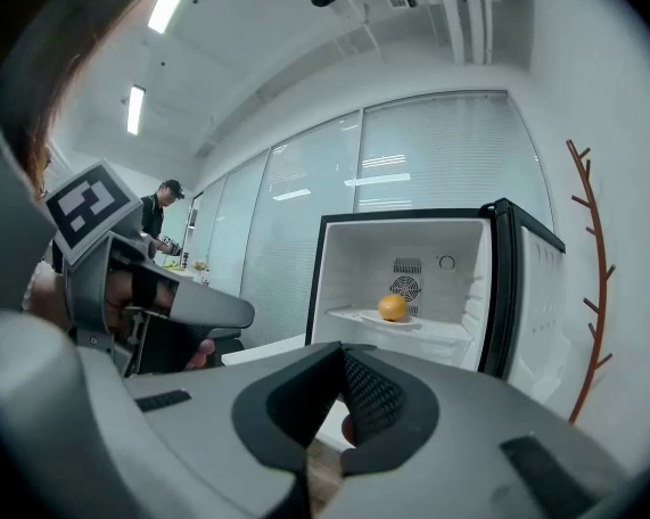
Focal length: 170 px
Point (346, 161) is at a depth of 106 centimetres.
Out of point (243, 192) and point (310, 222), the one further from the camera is point (243, 192).
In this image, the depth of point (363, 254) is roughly 59 centimetres.
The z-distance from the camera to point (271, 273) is 134 centimetres.
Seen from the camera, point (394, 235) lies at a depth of 42 centimetres.
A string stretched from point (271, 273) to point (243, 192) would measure 115 centimetres.
